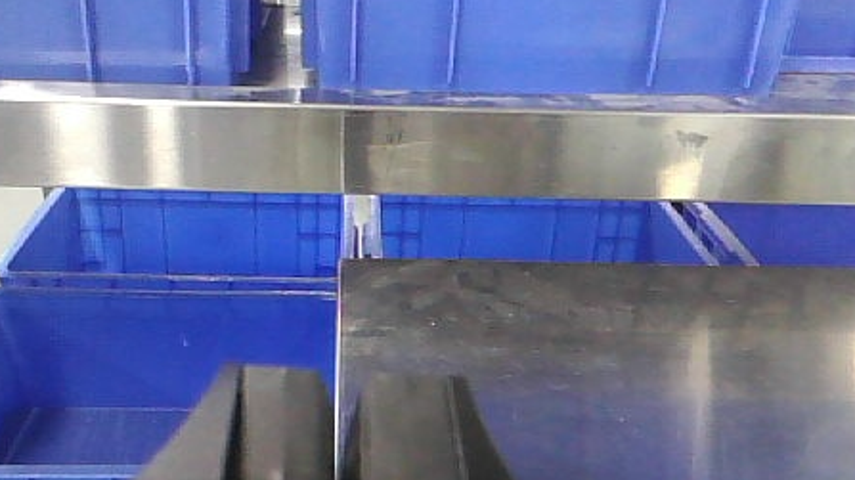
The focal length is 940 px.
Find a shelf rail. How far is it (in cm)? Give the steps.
Position in the image: (303, 140)
Opposite edges: (339, 192), (341, 104)
Apparent size = √((341 - 339)² + (192 - 104)²) = 88 px
Physical size ≈ 5.7 cm
Distance from the camera = focal length × physical size / apparent size = 940 × 5.7 / 88 = 60.9 cm
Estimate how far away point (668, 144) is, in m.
0.579
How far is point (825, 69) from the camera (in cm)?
71.8
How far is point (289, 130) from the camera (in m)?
0.585
